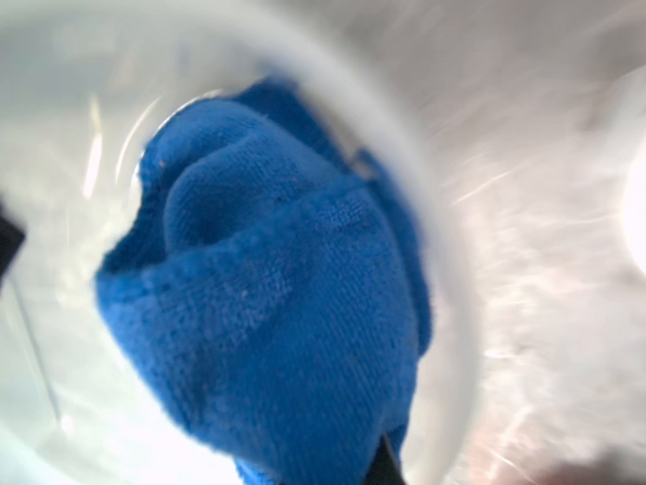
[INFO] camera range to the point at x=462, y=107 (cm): 12.9
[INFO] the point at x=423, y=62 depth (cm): 12.4
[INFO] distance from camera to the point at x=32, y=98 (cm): 15.3
